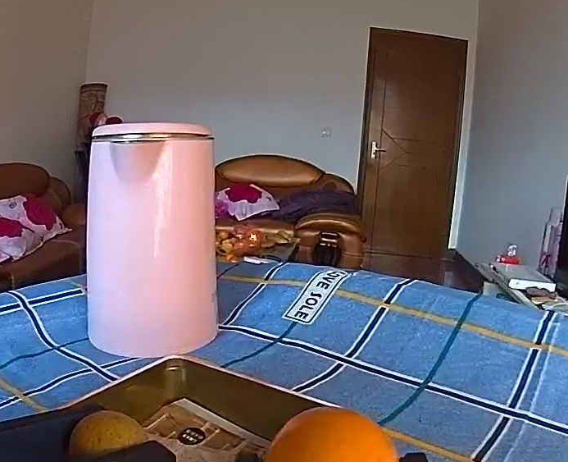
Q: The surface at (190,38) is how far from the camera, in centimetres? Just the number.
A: 431.4
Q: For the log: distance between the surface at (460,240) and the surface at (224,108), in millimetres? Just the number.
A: 2407
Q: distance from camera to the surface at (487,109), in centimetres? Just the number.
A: 378.6
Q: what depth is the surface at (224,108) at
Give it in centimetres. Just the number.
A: 438.4
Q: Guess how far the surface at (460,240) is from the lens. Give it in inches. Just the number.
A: 172.2
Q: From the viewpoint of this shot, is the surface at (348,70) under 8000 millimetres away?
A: yes
